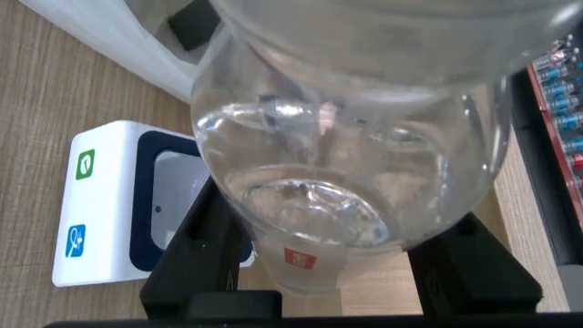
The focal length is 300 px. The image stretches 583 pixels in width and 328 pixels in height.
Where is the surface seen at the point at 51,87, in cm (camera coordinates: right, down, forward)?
(-15.9, -5.0, 19.6)

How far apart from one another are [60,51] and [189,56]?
0.114 metres

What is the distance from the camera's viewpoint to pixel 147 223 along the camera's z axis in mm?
172

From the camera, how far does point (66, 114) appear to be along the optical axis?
200 millimetres

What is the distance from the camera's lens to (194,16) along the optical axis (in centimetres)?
27.8

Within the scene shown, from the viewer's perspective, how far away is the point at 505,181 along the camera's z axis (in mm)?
260

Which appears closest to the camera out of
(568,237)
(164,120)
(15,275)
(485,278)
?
(485,278)

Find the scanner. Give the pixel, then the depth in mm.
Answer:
(137, 214), 168 mm

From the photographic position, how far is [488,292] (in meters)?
0.067

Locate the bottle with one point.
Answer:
(329,145)

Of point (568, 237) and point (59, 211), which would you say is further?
point (568, 237)

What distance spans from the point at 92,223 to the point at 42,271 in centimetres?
4.7

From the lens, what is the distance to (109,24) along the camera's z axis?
175 mm

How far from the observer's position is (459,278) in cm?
7.1

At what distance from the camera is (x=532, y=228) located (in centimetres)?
24.5

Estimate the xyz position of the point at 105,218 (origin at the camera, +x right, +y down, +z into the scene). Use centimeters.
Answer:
(-10.2, 3.0, 16.2)

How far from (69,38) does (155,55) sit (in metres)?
0.077

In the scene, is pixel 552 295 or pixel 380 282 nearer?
pixel 552 295

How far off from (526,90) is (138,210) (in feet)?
5.838
